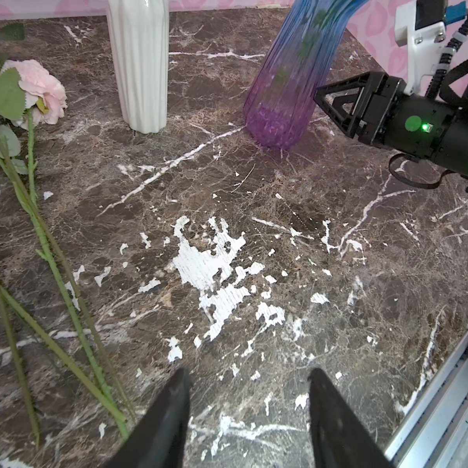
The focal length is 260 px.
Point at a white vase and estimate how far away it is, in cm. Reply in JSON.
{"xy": [137, 18], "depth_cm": 24.1}
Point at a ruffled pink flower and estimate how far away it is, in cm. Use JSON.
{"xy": [40, 85], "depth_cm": 30.4}
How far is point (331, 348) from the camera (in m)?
0.316
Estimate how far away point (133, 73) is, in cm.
28.7
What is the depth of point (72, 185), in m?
0.307
